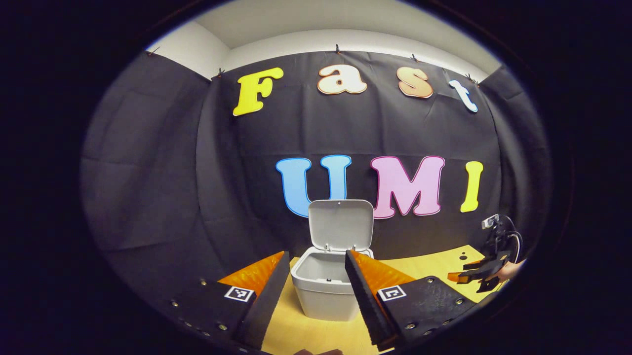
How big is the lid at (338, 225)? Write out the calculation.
Actual size ≈ 19.8 cm
Opposite edges: (309, 225), (373, 225)
Size in the image = 373 - 309 = 64 px
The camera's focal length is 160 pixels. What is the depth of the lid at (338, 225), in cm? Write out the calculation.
Depth = focal length × actual size / size in the image = 160 × 19.8 / 64 = 49.5 cm
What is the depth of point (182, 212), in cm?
55.7
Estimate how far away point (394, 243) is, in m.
0.699
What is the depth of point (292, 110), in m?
0.687
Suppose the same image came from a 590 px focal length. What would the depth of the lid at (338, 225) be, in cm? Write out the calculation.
Depth = focal length × actual size / size in the image = 590 × 19.8 / 64 = 182.5 cm
